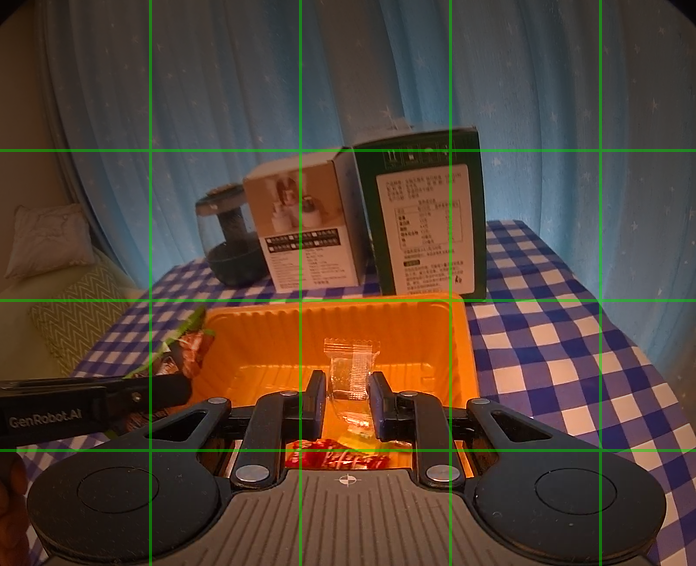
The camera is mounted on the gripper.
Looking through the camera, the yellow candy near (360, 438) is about 9.7 inches away.
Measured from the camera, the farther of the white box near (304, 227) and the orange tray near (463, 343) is the white box.
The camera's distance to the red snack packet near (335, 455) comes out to 9.2 inches.
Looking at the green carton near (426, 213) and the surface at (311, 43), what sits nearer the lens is the green carton near (426, 213).
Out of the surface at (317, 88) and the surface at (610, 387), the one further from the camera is the surface at (317, 88).
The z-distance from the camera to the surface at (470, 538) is 1.5 inches.
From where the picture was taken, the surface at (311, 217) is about 16.6 inches away.
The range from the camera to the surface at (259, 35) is 19.8 inches.
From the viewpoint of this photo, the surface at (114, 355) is 16.9 inches away.
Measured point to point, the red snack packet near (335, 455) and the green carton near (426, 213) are 9.6 inches apart.
